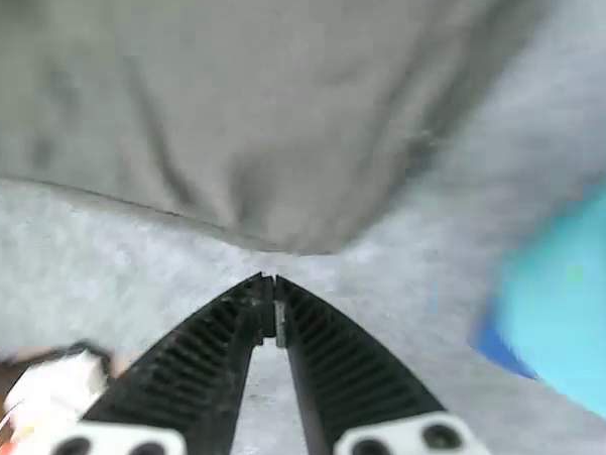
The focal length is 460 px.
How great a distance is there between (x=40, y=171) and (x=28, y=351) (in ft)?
0.41

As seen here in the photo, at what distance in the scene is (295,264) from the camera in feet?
0.65

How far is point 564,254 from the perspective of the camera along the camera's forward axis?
136 mm

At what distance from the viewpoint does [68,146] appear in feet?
0.59

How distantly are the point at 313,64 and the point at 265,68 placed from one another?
1.6 centimetres

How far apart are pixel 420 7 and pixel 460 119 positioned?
38 millimetres

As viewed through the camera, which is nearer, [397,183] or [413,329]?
[397,183]

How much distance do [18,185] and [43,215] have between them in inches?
0.63

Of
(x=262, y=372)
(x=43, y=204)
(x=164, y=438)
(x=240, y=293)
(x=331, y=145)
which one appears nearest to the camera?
(x=164, y=438)

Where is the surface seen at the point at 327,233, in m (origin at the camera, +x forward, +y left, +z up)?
(0.186, -0.010, -0.002)

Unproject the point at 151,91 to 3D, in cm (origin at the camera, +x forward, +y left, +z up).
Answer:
(16.2, 5.3, 4.8)

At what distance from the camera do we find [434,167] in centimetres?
16.4

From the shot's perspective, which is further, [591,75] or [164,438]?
[591,75]

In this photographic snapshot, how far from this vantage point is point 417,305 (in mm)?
200

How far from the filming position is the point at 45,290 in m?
0.23

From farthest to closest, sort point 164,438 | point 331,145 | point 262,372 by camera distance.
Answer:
point 262,372 → point 331,145 → point 164,438

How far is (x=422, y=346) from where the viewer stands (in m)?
0.21

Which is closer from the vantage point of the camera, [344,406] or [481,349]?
[344,406]

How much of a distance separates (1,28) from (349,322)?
0.15 m

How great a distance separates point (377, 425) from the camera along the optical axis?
8.1 centimetres

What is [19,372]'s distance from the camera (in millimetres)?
264

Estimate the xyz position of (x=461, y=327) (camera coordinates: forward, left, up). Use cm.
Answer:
(20.3, -7.0, -4.4)

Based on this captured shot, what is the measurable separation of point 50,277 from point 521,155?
0.21 m
